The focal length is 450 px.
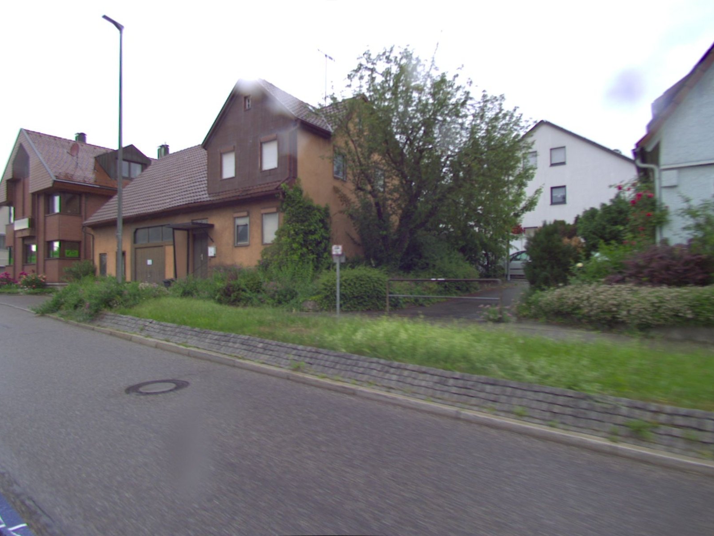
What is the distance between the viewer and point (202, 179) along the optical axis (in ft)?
67.8

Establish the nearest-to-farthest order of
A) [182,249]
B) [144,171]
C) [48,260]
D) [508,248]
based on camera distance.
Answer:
[182,249] < [508,248] < [48,260] < [144,171]

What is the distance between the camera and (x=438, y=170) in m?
16.5

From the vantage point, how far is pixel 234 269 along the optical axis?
16.1m

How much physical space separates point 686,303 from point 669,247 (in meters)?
1.09

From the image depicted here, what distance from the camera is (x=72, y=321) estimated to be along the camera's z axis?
1249cm

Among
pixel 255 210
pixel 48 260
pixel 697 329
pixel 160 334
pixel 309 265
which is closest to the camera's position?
pixel 697 329

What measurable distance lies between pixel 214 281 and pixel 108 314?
456 centimetres

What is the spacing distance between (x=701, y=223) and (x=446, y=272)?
27.6 feet

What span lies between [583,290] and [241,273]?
11.0 meters

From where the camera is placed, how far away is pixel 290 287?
45.6ft

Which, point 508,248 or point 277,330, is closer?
point 277,330

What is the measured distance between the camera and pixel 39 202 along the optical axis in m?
28.8

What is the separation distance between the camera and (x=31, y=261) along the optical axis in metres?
29.9

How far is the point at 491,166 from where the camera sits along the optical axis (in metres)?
16.1

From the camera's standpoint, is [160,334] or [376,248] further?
[376,248]

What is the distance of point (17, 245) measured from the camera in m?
31.0

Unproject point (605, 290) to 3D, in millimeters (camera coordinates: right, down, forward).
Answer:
(4809, 422, 8914)

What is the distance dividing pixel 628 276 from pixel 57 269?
2997 cm

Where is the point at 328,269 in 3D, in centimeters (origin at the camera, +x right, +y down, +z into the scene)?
(-107, 5, 1661)

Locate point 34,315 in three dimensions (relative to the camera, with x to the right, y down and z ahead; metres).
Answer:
(-11.73, 1.66, 15.61)

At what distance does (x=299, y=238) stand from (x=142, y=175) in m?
16.7

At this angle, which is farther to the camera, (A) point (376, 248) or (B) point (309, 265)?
(A) point (376, 248)
